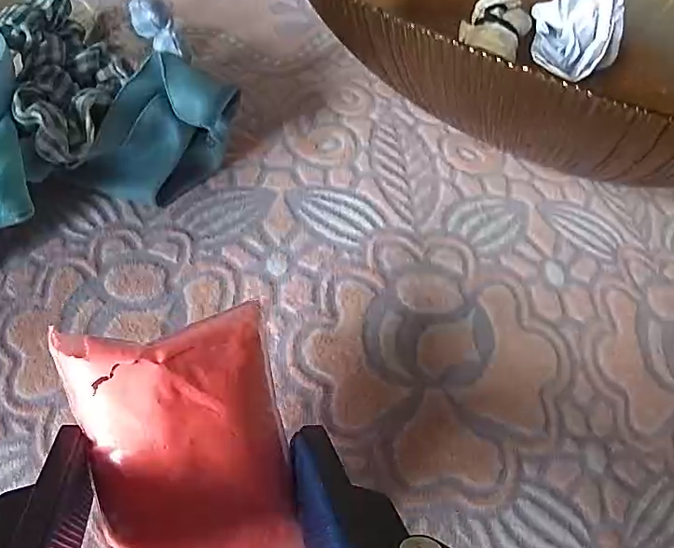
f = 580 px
Input: Please verify whether the lens is less than 6.7 in from the red pouch near x=181, y=464. Write 1 for yes and 0 for no.
Output: 1
Input: Quick one: depth of pixel x=105, y=267, in inches?
Output: The distance from the camera to pixel x=105, y=267 comes out to 7.5 in.
Input: Find the distance between pixel x=260, y=250 and the camera. In inches, please.
Output: In this image, the depth of pixel x=260, y=250 is roughly 7.9 in.
Input: camera-to-pixel x=344, y=362 minus camera-to-pixel x=132, y=456, in inches?
Output: From the viewpoint, pixel x=344, y=362 is farther than pixel x=132, y=456 by approximately 2.9 in.
Input: In this picture, how far from the camera is pixel x=323, y=454, in inches?
Output: Along the camera's viewing axis, pixel x=323, y=454 is 4.1 in out.
Input: Depth-wise, pixel x=441, y=469 or pixel x=111, y=7: which comes first?
Output: Of pixel x=441, y=469 and pixel x=111, y=7, the lower depth value goes to pixel x=441, y=469.
Input: Length of the straight line joining the red pouch near x=181, y=464 and pixel x=323, y=454, in inches?
Output: The estimated distance from pixel x=323, y=454 to the red pouch near x=181, y=464 is 1.1 in.
